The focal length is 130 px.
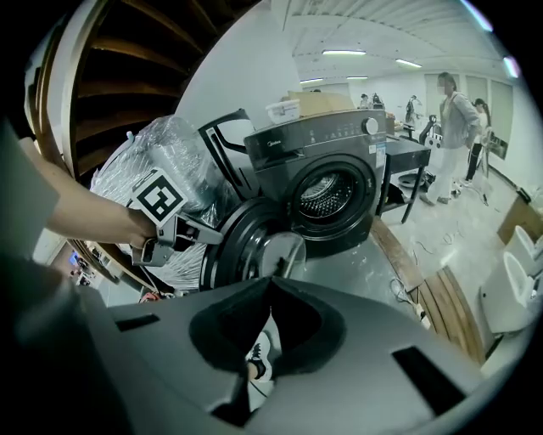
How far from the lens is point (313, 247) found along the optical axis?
0.781 meters

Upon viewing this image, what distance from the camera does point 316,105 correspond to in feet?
2.476

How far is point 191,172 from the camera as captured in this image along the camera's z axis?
0.448m

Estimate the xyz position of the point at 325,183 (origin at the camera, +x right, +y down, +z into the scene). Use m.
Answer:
(0.434, -0.265, 0.955)

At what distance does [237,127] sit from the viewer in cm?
93.6

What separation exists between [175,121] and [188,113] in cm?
123.2

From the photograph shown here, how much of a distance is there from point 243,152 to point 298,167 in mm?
774

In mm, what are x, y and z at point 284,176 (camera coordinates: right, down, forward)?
(55, -159, 494)

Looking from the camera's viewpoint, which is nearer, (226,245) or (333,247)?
(226,245)

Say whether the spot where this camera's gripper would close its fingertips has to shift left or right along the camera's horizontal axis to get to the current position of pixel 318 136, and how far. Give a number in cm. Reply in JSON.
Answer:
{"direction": "right", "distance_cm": 17.5}

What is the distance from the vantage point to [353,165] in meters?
0.465

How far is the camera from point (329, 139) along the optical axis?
398 millimetres

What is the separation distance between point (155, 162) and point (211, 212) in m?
0.292

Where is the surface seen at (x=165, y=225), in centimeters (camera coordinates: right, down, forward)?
(-16.7, 1.5, 16.8)

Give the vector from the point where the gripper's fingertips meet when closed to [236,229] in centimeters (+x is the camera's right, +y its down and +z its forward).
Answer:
(-7.3, -2.2, 18.4)

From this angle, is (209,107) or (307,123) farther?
(209,107)

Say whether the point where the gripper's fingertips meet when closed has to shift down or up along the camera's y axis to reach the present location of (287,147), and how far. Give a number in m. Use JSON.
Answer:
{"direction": "up", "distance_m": 0.301}

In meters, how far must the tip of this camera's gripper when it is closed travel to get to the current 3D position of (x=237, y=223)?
0.205

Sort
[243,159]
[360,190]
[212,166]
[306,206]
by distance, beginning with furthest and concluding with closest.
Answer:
[243,159] → [306,206] → [212,166] → [360,190]

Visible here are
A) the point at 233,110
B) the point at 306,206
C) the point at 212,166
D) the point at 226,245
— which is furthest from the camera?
the point at 233,110

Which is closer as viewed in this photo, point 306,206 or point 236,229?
point 236,229

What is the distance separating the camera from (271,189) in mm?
534

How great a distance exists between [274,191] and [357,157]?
1.239ft

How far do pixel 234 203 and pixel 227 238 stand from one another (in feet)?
1.704

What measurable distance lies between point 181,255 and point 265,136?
1.987 feet

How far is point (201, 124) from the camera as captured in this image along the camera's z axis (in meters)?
1.241

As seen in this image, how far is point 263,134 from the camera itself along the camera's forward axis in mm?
402
